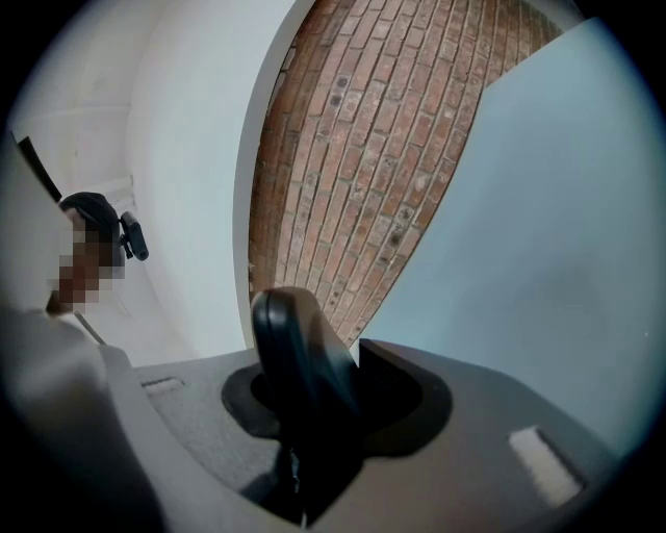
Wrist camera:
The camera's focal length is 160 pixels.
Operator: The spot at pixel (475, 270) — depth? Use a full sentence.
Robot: In camera coordinates, the spot at pixel (475, 270) has a depth of 240 millimeters.
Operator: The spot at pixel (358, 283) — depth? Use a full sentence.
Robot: In camera coordinates, the spot at pixel (358, 283) has a depth of 649 millimeters.
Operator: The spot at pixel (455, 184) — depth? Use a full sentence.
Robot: In camera coordinates, the spot at pixel (455, 184) has a depth of 366 millimeters.
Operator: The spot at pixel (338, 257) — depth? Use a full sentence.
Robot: In camera coordinates, the spot at pixel (338, 257) has a depth of 618 millimeters.
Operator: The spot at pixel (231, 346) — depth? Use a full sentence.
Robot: In camera coordinates, the spot at pixel (231, 346) has a depth of 1048 millimeters.
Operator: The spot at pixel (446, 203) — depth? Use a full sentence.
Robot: In camera coordinates, the spot at pixel (446, 203) has a depth of 396 millimeters.
